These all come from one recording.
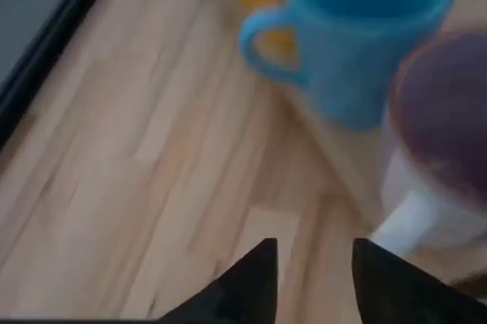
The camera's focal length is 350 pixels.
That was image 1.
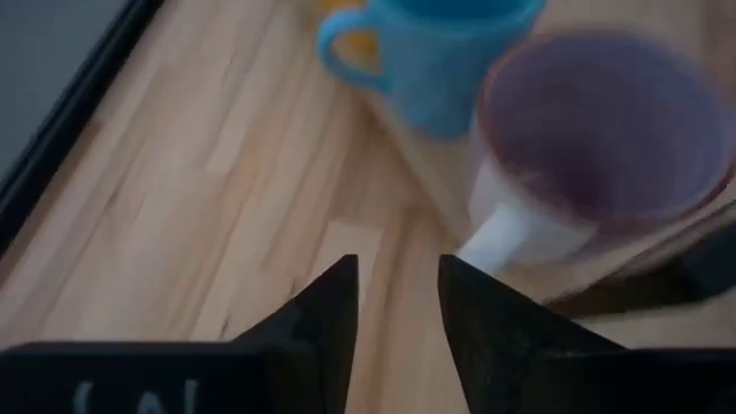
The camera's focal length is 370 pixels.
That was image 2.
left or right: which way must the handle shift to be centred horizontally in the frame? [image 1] Left.
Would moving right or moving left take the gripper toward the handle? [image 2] Right.
